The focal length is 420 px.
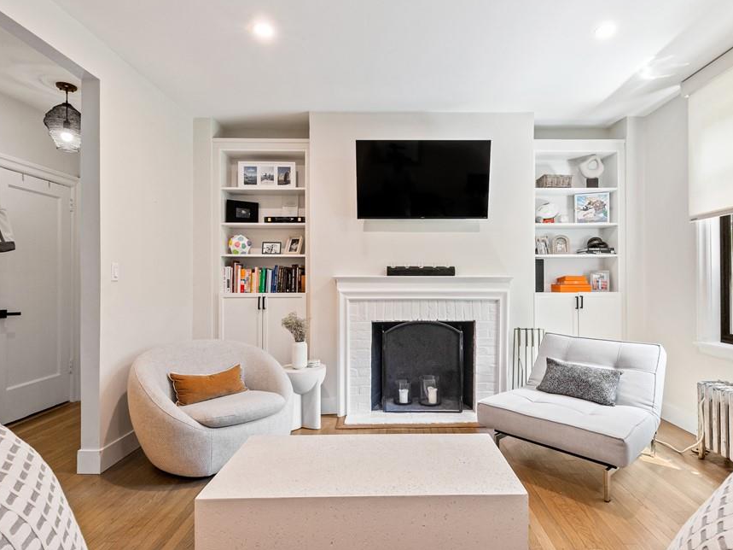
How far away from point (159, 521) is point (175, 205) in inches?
92.9

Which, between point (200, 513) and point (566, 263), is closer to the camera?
point (200, 513)

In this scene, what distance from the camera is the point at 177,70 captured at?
3.03m

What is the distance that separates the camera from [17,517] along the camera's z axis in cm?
82

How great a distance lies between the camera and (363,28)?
8.01 feet

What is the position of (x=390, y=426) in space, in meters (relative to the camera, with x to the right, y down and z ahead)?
(0.20, 1.20, 3.37)

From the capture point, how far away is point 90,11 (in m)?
2.42

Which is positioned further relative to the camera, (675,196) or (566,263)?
(566,263)

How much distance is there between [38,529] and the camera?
33.4 inches

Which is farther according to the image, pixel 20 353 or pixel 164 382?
pixel 20 353

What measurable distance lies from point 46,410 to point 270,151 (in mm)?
2996

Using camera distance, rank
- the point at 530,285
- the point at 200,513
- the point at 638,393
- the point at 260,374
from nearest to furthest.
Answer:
the point at 200,513 < the point at 638,393 < the point at 260,374 < the point at 530,285

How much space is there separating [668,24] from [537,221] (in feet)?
6.11

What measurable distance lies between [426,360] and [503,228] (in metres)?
1.37

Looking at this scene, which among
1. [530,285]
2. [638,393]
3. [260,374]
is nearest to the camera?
[638,393]

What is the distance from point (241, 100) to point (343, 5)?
5.08ft

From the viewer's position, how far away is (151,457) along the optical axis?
2563mm

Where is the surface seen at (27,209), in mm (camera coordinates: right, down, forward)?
(-2785, -540, 3729)

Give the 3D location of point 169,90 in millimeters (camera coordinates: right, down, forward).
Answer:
(-1496, -1408, 3369)

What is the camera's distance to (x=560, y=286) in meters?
3.80

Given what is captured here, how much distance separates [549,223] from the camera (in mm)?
3806

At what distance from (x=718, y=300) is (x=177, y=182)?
428cm

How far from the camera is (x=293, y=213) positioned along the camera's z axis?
158 inches
